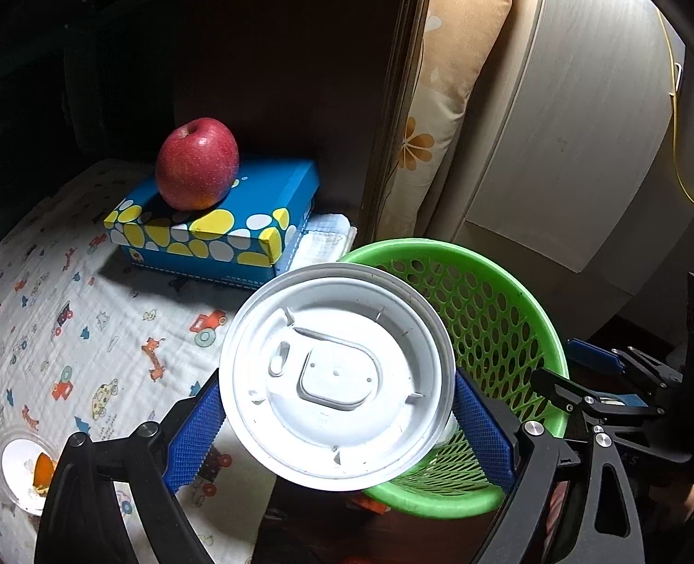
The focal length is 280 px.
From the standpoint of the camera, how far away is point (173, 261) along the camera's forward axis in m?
0.271

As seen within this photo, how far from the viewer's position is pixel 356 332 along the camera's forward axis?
0.123 meters

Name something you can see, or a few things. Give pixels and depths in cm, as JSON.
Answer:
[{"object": "white lid", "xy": [335, 376], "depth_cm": 11.0}]

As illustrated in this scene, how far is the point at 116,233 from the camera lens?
0.241m

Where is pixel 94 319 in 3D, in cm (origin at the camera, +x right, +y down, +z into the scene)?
(-30.3, 4.1, 24.0)

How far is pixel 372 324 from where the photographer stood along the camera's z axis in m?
0.126

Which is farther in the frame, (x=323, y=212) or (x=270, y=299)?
(x=323, y=212)

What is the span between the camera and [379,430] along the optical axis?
0.332ft

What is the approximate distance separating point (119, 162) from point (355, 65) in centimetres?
63.3

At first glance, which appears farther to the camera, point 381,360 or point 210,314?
point 210,314

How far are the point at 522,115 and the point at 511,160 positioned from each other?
0.321 ft

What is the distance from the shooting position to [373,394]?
0.108 meters

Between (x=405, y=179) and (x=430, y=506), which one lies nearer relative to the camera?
(x=430, y=506)

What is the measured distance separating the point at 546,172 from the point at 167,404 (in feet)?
2.250

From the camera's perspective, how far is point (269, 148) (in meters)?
0.326

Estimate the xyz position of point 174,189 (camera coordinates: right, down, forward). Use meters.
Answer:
(-0.149, -0.082, 0.205)

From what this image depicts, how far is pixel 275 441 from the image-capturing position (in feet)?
0.303

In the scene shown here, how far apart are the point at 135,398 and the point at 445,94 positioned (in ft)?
2.249
